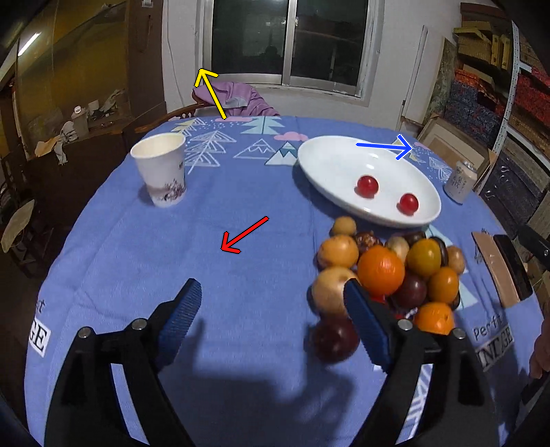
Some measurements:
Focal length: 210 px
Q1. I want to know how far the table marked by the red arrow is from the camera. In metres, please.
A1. 0.220 meters.

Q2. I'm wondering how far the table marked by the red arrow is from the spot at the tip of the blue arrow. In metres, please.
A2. 0.590 meters.

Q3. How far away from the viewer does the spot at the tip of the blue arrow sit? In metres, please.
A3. 0.495 meters.

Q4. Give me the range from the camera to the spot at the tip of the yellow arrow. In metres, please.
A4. 1.056 meters.

